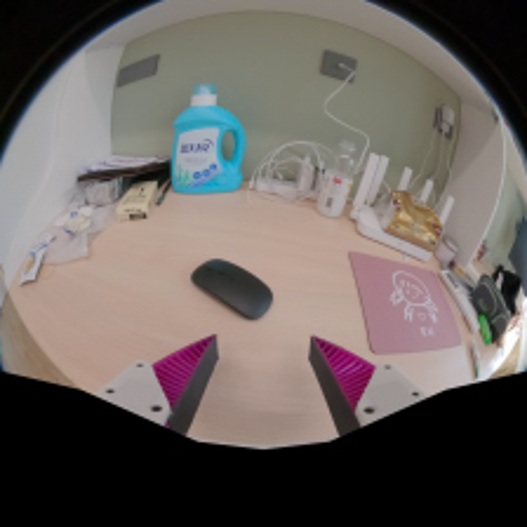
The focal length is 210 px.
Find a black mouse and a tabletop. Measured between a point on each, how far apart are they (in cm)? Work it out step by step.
Black mouse: pixel (231, 288), depth ≈ 24.6 cm
Tabletop: pixel (118, 330), depth ≈ 19.3 cm
Offset across the image ≈ 14.7 cm
Depth offset = 24.6 - 19.3 = 5.3 cm
Straight-line distance = √(offset across the image² + depth offset²) = √(14.7² + 5.3²) = 15.6 cm
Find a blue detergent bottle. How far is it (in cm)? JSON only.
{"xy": [208, 139], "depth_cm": 38.3}
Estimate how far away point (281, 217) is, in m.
0.430
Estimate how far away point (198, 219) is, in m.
0.384
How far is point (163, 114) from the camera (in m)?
0.428
